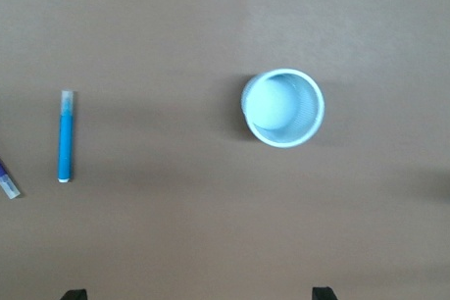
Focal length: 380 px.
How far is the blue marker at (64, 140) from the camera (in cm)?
53.7
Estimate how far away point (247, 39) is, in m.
0.508
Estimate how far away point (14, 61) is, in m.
0.515
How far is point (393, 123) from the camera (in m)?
0.533
